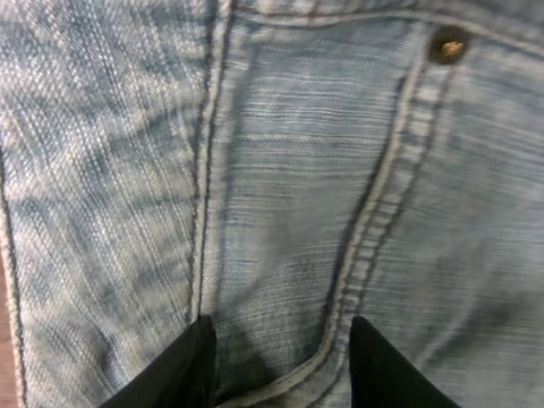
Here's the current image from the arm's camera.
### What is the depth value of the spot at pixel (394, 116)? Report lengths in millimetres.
approximately 132 millimetres

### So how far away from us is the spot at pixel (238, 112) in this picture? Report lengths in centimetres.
approximately 12.4 centimetres

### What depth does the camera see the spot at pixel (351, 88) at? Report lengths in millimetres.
approximately 130 millimetres

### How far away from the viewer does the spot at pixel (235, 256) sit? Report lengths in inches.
approximately 5.0 inches

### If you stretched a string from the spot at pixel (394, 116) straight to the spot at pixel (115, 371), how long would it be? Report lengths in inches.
approximately 5.2 inches

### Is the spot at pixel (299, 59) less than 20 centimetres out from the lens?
yes

